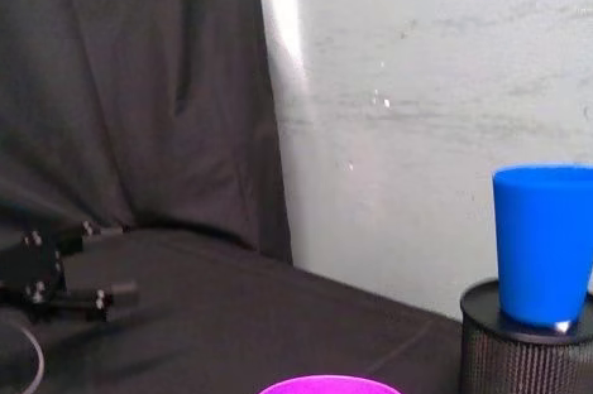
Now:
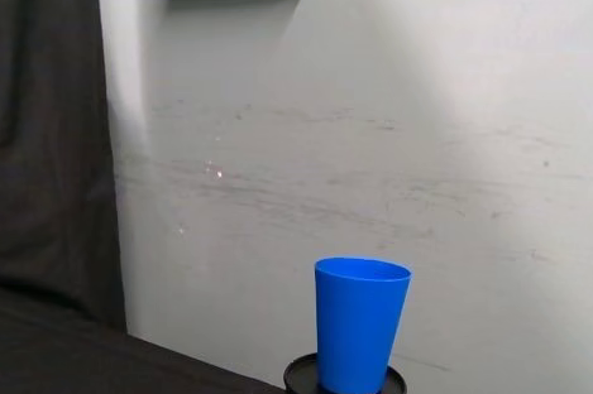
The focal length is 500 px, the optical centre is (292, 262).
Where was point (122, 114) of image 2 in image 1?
[285, 55]
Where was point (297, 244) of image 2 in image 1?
[476, 169]
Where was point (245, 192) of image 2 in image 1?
[415, 118]
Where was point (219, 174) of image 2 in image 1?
[386, 103]
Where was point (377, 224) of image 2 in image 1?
[573, 135]
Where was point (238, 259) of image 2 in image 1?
[410, 191]
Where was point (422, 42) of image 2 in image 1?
out of view
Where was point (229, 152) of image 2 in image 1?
[395, 76]
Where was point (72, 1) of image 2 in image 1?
out of view
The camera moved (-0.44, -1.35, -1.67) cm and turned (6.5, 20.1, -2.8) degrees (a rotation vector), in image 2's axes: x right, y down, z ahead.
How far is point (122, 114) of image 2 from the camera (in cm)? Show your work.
In image 1: (285, 55)
Lens distortion: small
Without the rotation = (285, 55) rotated by (-6.5, -20.1, 2.8) degrees = (114, 104)
Shift in y = 104 - 114 = -10 px
Pixels from centre = 104 - 262 = -158 px
Depth = (focal length * move down - pixels from centre * move ahead) / shift = (500 * (-1.35) - (-158) * (-1.67)) / (-10) = (-675 - 263.86) / (-10) = -938.86 / (-10) = 93.9 cm
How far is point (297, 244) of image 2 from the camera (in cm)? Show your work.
In image 1: (476, 169)
Lens distortion: small
Without the rotation = (476, 169) rotated by (-6.5, -20.1, 2.8) degrees = (294, 235)
Shift in y = 235 - 244 = -9 px, too small to triangulate
Depth ~ 79.6 cm
